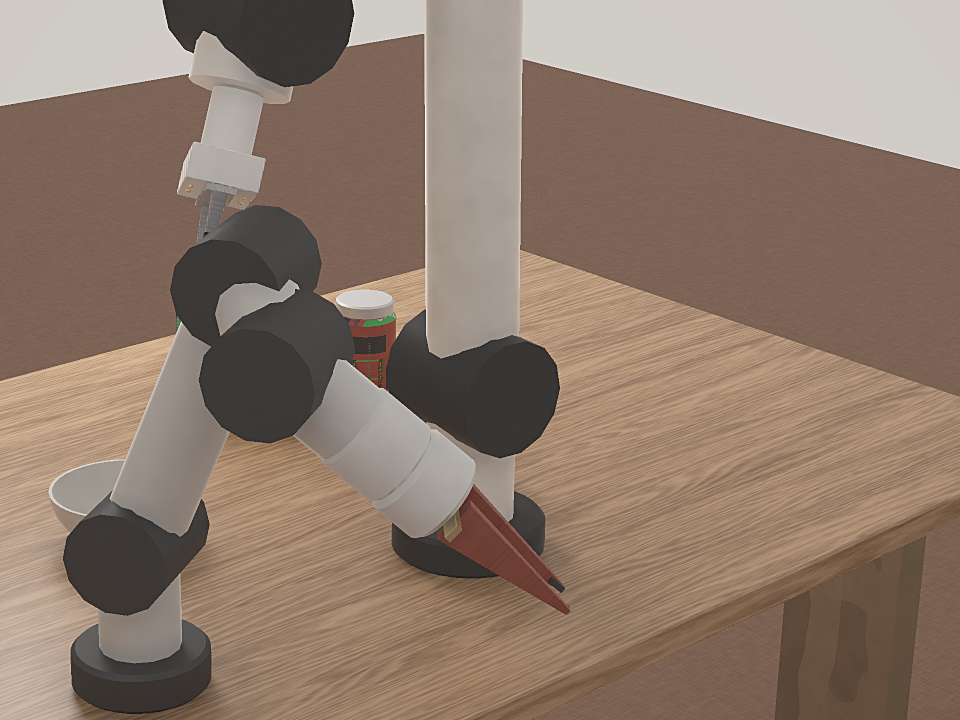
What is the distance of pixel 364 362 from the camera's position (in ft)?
7.66

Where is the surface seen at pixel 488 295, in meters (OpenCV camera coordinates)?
(0.007, -0.057, 1.931)

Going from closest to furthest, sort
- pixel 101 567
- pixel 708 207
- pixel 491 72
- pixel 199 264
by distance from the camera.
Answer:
1. pixel 199 264
2. pixel 101 567
3. pixel 491 72
4. pixel 708 207

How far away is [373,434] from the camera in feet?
5.19

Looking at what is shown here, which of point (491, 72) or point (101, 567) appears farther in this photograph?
point (491, 72)

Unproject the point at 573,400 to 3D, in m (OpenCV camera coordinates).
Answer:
(0.103, 0.045, 2.419)

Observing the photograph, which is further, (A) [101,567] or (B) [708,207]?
(B) [708,207]

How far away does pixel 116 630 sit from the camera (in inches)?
68.95

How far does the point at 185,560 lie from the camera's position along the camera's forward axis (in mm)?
1750

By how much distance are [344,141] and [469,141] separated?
5128mm

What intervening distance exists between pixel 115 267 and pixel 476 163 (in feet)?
12.93

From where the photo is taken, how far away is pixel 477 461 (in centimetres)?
198.6

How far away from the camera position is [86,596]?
5.678ft

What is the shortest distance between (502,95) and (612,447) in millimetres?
544

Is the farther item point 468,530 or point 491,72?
point 491,72

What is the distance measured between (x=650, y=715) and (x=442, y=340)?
1777mm

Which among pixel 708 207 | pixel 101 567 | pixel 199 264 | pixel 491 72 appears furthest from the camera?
pixel 708 207

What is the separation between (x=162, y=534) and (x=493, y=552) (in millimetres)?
271

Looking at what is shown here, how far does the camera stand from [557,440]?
2310mm

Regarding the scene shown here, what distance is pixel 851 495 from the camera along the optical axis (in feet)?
7.20

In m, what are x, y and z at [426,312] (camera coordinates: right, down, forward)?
(-0.048, -0.043, 1.975)

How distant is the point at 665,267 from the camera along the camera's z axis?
5833 millimetres

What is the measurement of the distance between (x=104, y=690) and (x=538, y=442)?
687mm
